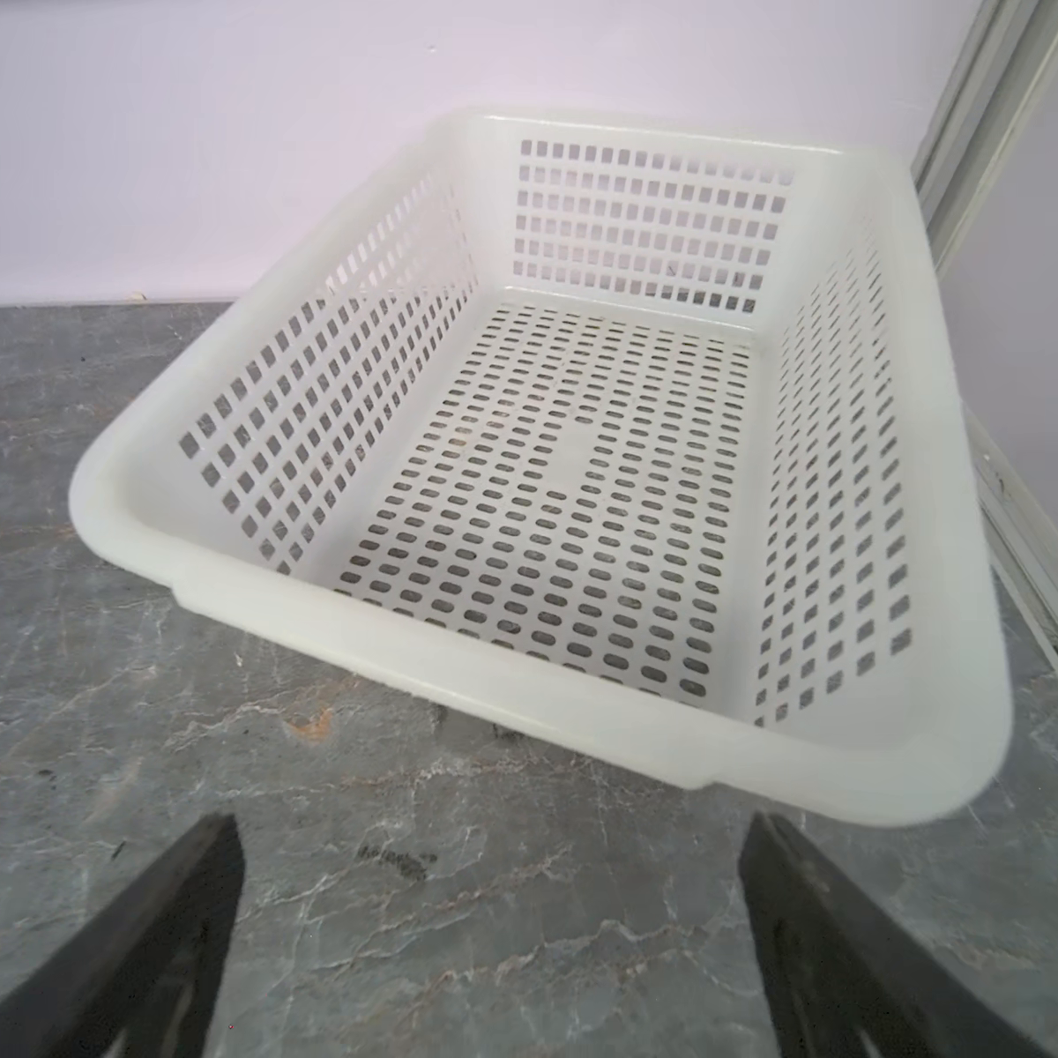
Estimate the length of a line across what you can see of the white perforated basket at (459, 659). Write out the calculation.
Real size ≈ 26.4 cm
Edges: (188, 347), (981, 512)
Size in pixels = √((981 - 188)² + (512 - 347)²) = 810 px
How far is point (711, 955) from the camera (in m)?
0.191
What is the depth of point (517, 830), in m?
0.216
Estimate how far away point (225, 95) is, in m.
0.390
